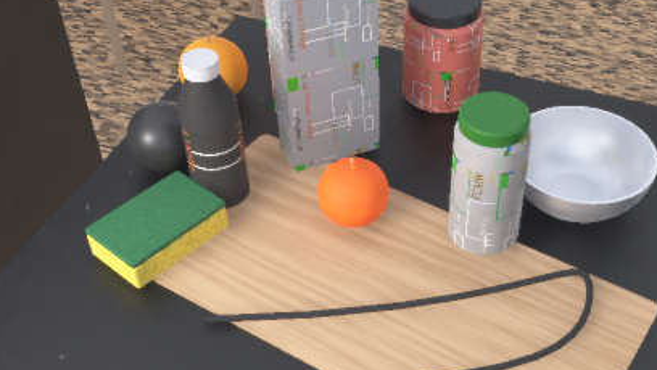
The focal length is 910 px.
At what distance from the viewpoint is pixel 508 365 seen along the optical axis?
0.692 metres

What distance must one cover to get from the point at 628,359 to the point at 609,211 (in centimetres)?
13.4

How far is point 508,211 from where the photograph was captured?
748mm

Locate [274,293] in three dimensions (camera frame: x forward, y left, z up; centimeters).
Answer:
(76.7, 4.4, -9.1)

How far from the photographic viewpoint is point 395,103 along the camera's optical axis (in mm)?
956

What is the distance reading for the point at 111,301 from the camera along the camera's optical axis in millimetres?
773

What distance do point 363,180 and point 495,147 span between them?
13.2cm

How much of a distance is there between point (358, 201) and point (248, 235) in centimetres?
10.7

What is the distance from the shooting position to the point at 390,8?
9.122ft

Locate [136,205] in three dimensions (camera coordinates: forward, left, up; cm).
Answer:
(81.0, 16.5, -1.8)

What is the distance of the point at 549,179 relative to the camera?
2.796 feet

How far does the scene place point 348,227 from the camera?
820mm

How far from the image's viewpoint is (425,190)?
85.5cm

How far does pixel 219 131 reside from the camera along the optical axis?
787 mm

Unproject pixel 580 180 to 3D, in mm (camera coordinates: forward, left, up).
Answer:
(849, -240, 4)
